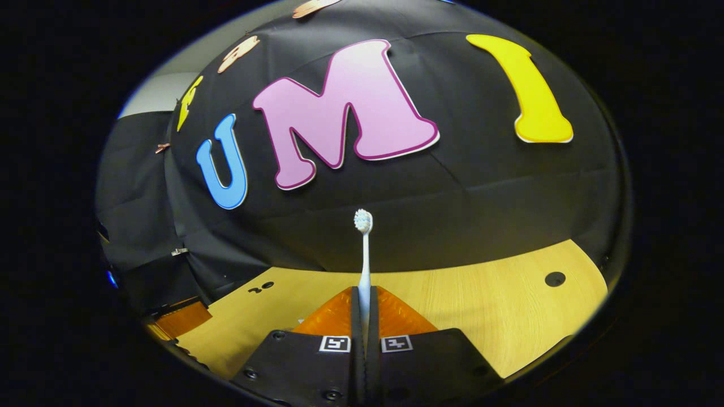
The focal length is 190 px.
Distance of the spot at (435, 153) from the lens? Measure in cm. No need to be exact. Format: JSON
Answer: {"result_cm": 27}
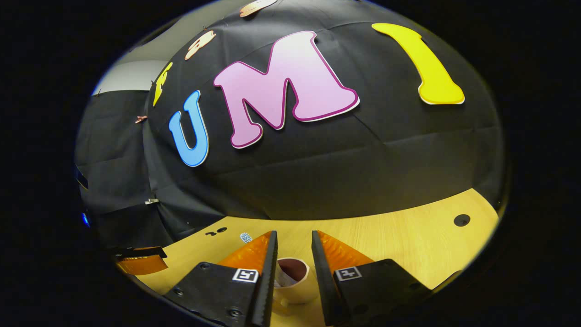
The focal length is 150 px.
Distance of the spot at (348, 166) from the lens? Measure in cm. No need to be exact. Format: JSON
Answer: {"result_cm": 32}
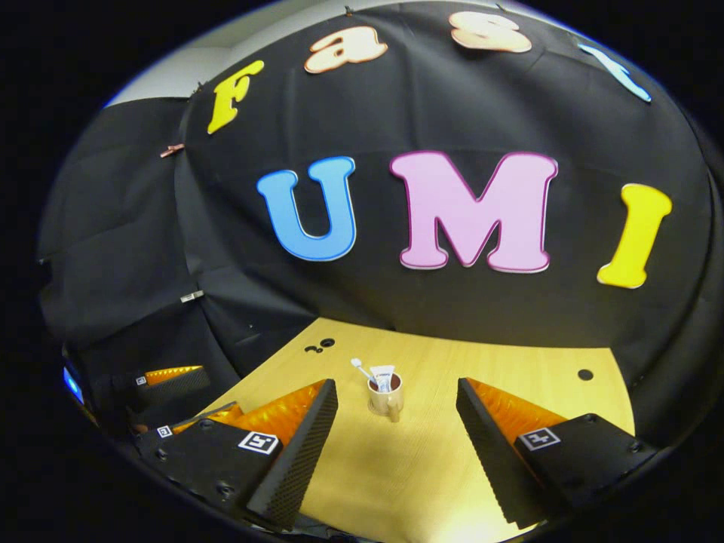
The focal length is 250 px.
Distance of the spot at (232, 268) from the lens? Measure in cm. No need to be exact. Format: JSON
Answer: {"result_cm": 88}
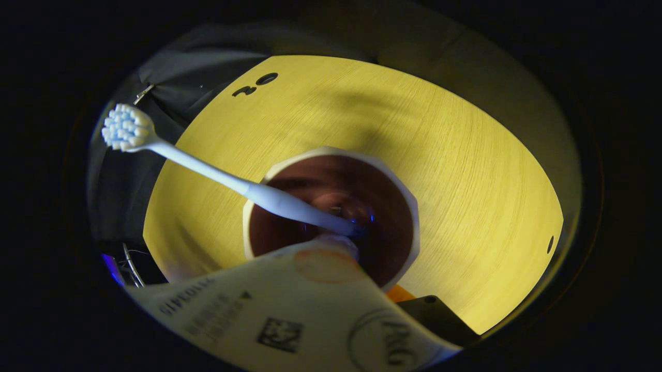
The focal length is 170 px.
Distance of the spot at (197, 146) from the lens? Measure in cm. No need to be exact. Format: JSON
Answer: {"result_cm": 25}
